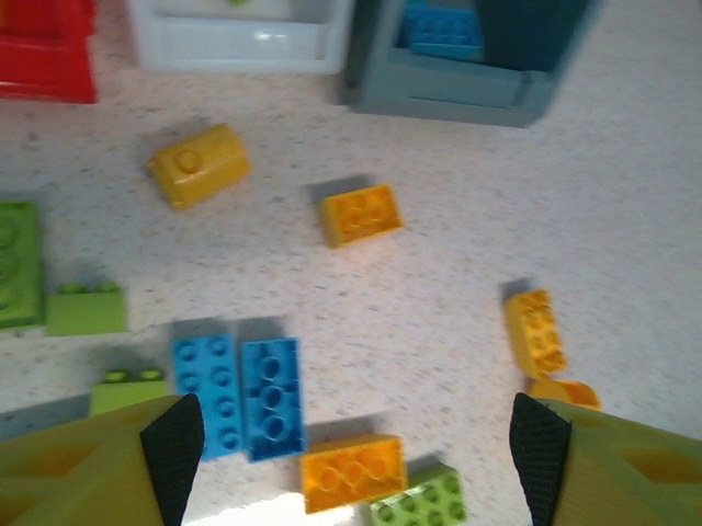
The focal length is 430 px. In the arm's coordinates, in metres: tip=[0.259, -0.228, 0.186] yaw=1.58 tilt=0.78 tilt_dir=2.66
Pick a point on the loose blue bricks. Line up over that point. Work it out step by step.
Loose blue bricks: pixel (272, 398)
Where the gripper would land: (237, 376)
Error right in the picture ≈ 0.020 m
Error up in the picture ≈ -0.012 m
Picture right, in the arm's axes = (cos(yaw), sin(yaw)) = (cos(1.58), sin(1.58)) = (-0.009, 1.000)
Picture up, in the arm's axes = (-sin(yaw), cos(yaw)) = (-1.000, -0.009)
Move = error right × picture right + error up × picture up = 0.020 × (-0.009, 1.000) + (-0.012) × (-1.000, -0.009) = (0.012, 0.020) m
Goal = tip + move = (0.259, -0.228) + (0.012, 0.020) = (0.271, -0.208) m
Distance to move = √(0.012² + 0.020²) = 0.023 m
Lined up to begin with (within 0.02 m)? 0.023 ≥ 0.02, so no
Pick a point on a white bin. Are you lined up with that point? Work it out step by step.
White bin: pixel (236, 42)
Where the gripper would land: (237, 376)
Error right in the picture ≈ -0.015 m
Error up in the picture ≈ 0.184 m
Picture right, in the arm's axes = (cos(yaw), sin(yaw)) = (cos(1.58), sin(1.58)) = (-0.009, 1.000)
Picture up, in the arm's axes = (-sin(yaw), cos(yaw)) = (-1.000, -0.009)
Move = error right × picture right + error up × picture up = -0.015 × (-0.009, 1.000) + 0.184 × (-1.000, -0.009) = (-0.184, -0.017) m
Goal = tip + move = (0.259, -0.228) + (-0.184, -0.017) = (0.075, -0.245) m
Distance to move = √((-0.184)² + (-0.017)²) = 0.185 m
Lined up (within 0.02 m)? 0.185 ≥ 0.02, so no
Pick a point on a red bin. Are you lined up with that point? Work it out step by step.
Red bin: pixel (44, 60)
Where the gripper would land: (237, 376)
Error right in the picture ≈ -0.101 m
Error up in the picture ≈ 0.147 m
Picture right, in the arm's axes = (cos(yaw), sin(yaw)) = (cos(1.58), sin(1.58)) = (-0.009, 1.000)
Picture up, in the arm's axes = (-sin(yaw), cos(yaw)) = (-1.000, -0.009)
Move = error right × picture right + error up × picture up = -0.101 × (-0.009, 1.000) + 0.147 × (-1.000, -0.009) = (-0.146, -0.102) m
Goal = tip + move = (0.259, -0.228) + (-0.146, -0.102) = (0.113, -0.330) m
Distance to move = √((-0.146)² + (-0.102)²) = 0.178 m
Lined up (within 0.02 m)? 0.178 ≥ 0.02, so no
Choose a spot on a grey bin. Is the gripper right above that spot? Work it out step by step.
Grey bin: pixel (450, 89)
Where the gripper would land: (237, 376)
Error right in the picture ≈ 0.121 m
Error up in the picture ≈ 0.183 m
Picture right, in the arm's axes = (cos(yaw), sin(yaw)) = (cos(1.58), sin(1.58)) = (-0.009, 1.000)
Picture up, in the arm's axes = (-sin(yaw), cos(yaw)) = (-1.000, -0.009)
Move = error right × picture right + error up × picture up = 0.121 × (-0.009, 1.000) + 0.183 × (-1.000, -0.009) = (-0.184, 0.119) m
Goal = tip + move = (0.259, -0.228) + (-0.184, 0.119) = (0.075, -0.109) m
Distance to move = √((-0.184)² + 0.119²) = 0.219 m
Lined up (within 0.02 m)? 0.219 ≥ 0.02, so no
